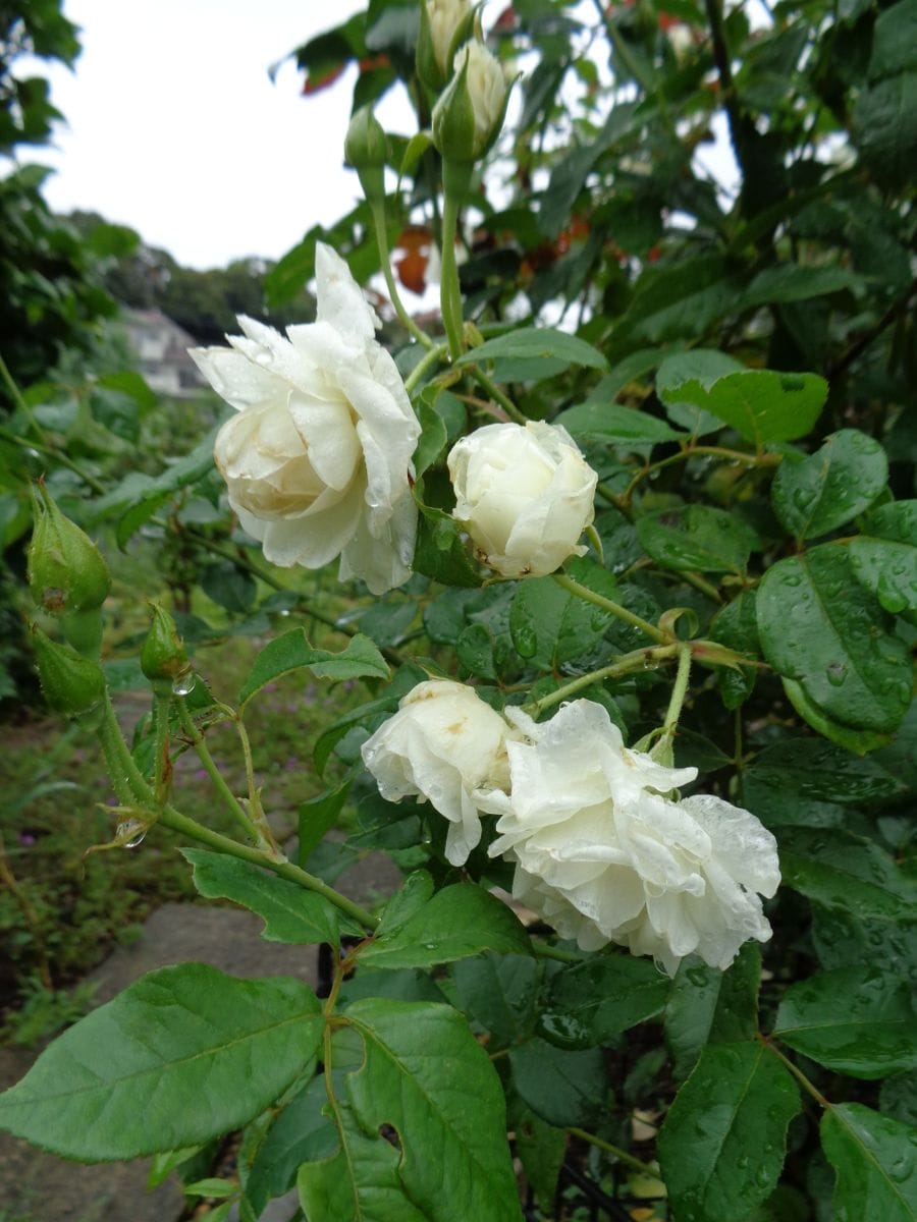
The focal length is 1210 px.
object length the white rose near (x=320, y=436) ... 69 mm.
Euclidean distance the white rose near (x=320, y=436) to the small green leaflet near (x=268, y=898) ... 96 mm.
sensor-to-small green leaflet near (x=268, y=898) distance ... 251 mm.
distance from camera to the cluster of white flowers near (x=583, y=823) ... 243 mm.
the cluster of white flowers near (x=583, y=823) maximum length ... 86 mm.
